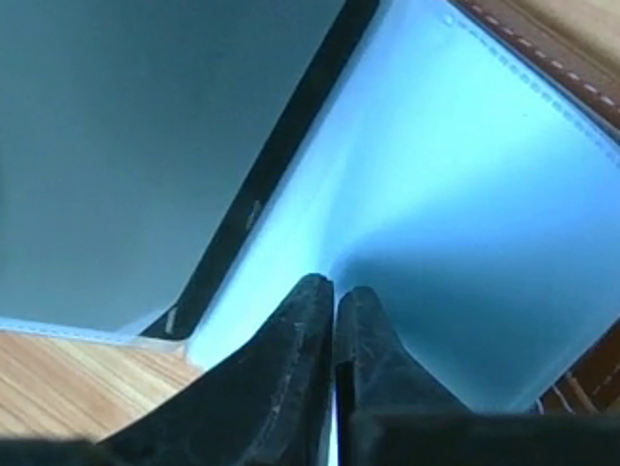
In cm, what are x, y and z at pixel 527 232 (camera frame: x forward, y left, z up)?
(11.9, -3.2, 0.0)

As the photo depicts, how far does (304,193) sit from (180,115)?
0.03 meters

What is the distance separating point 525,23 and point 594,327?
0.153 feet

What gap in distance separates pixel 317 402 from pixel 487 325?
3.2 cm

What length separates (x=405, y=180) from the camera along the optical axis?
132 mm

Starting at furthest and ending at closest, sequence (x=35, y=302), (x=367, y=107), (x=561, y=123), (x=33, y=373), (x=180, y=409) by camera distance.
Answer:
(x=33, y=373)
(x=35, y=302)
(x=367, y=107)
(x=561, y=123)
(x=180, y=409)

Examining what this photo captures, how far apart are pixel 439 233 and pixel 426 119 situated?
0.02 meters

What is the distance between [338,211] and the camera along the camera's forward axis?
0.14 meters

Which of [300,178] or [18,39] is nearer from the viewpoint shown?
[18,39]

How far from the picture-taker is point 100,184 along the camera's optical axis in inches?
5.44

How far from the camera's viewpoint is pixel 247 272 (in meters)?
0.16

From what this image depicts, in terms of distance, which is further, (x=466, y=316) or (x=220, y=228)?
(x=220, y=228)

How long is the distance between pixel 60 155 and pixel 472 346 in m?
0.07

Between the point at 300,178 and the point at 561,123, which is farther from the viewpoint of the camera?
the point at 300,178

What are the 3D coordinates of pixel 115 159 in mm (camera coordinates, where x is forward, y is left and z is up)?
(135, 31, 12)

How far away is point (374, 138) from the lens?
13.4 centimetres

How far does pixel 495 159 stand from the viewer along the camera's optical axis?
120 millimetres

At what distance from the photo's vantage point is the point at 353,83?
133 mm

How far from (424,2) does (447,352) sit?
0.182 feet

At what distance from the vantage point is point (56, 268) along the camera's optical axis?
0.489ft

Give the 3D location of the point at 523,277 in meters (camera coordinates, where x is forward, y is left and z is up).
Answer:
(0.121, -0.032, -0.007)

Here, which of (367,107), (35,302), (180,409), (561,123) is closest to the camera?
(180,409)

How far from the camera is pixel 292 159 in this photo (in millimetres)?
143
